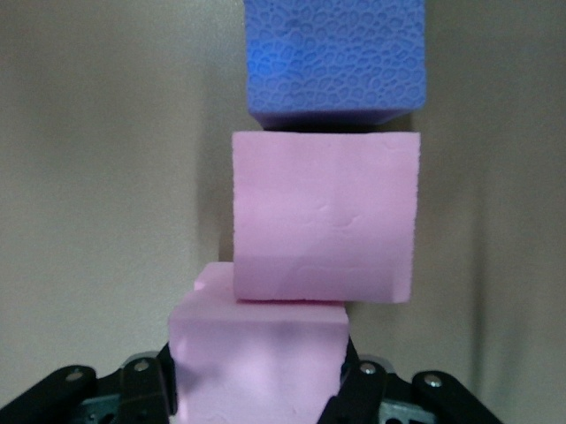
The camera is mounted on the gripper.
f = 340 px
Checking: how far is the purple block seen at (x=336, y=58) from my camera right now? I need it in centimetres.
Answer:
Its depth is about 11.0 centimetres.
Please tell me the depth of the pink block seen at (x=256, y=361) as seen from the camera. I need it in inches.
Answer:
Roughly 4.6 inches from the viewpoint.
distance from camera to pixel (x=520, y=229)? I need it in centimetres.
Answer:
The depth is 17.3 centimetres.
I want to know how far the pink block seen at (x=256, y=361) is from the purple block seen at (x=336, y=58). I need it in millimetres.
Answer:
It's about 105 millimetres.
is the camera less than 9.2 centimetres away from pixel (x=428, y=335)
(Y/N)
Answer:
N
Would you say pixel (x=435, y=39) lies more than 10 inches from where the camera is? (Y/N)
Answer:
N
